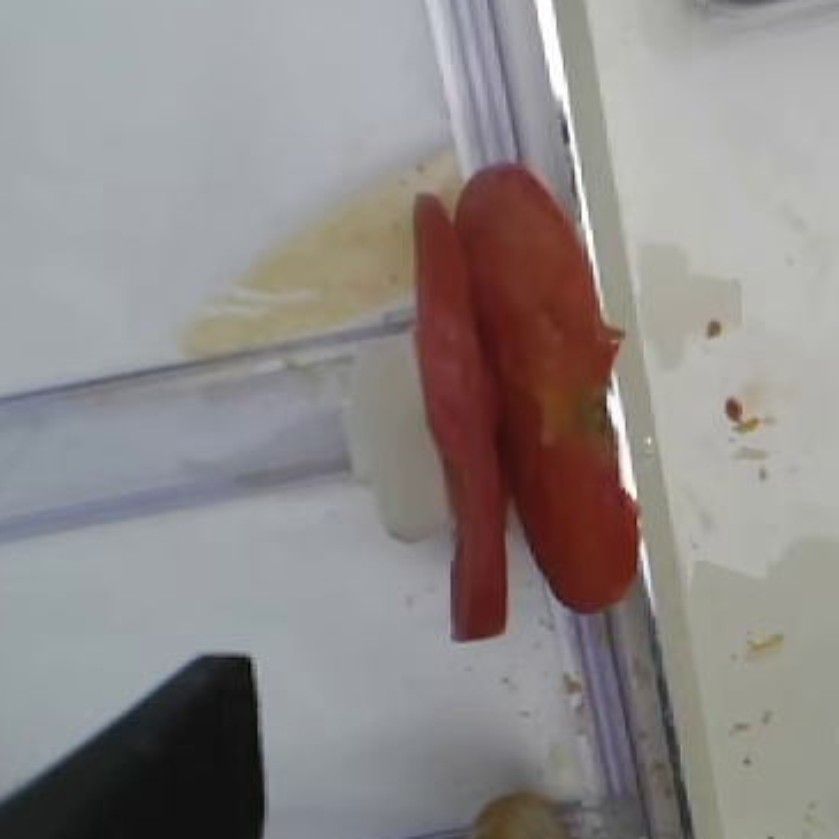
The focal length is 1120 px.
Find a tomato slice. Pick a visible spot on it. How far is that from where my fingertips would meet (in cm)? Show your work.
Where the fingertips would meet: pixel (557, 730), depth ≈ 12.1 cm
Tomato slice: pixel (460, 396), depth ≈ 21.6 cm
Ahead = object depth - fingertip depth = 21.6 - 12.1 = 9.5 cm
Right of the fingertips ≈ -1.8 cm
Down from the fingertips ≈ -4.2 cm
Total distance = √(ahead² + right² + down²) = √(9.5² + (-1.8)² + (-4.2)²) = 10.5 cm
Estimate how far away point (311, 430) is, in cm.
26.6
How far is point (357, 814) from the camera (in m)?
0.294
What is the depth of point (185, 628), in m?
0.279
